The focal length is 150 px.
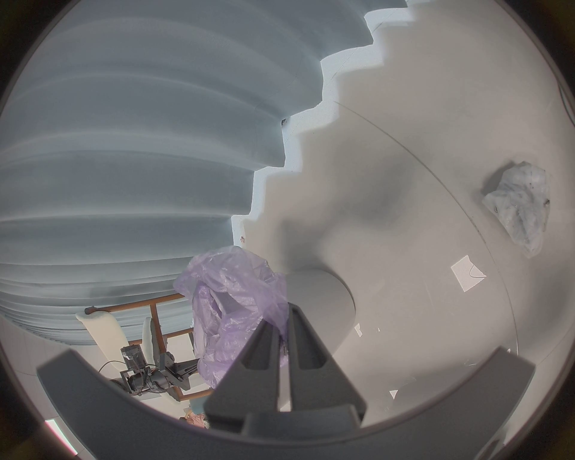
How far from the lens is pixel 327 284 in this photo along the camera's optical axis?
0.902ft

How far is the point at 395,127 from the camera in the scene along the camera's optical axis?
0.20 meters

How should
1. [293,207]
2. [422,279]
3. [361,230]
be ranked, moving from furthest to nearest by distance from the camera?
[293,207], [361,230], [422,279]

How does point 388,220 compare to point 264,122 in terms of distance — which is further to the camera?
point 264,122

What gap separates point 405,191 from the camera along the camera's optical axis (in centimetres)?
20.8

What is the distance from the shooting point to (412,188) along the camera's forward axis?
0.20 m

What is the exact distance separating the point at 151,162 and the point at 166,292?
2.307ft

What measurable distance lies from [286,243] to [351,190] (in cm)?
21.7

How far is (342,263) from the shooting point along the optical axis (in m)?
0.30

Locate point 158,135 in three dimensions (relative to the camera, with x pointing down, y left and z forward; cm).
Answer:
(-16.3, 22.3, 19.2)

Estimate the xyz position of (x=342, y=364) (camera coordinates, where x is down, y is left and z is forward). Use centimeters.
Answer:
(32.6, -13.6, 29.3)

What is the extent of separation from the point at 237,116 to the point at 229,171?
189mm

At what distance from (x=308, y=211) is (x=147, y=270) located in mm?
689

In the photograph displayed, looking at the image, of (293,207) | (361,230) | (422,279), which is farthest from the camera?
(293,207)

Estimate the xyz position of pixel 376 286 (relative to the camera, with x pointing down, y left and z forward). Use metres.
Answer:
(0.102, -0.163, 0.249)

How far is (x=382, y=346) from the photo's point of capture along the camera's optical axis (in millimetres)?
230

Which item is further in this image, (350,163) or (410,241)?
(350,163)

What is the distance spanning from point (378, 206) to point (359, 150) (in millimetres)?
113

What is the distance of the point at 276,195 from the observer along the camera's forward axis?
0.43 m

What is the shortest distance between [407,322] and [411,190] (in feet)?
0.73

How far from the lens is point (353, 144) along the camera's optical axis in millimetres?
263

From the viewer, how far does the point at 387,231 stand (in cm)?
23.5

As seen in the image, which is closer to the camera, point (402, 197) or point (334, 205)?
point (402, 197)
